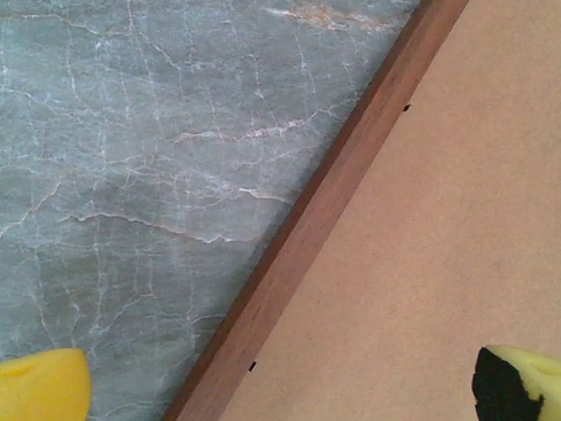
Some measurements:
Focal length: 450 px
closest between the spot at column 413, row 275 and the spot at column 123, row 260:
the spot at column 123, row 260
dist the spot at column 333, row 384 to the spot at column 92, row 170:
5 inches
proximity winner the spot at column 333, row 384 vs the spot at column 92, row 170:
the spot at column 92, row 170
viewer distance to the spot at column 250, row 298:
7 inches
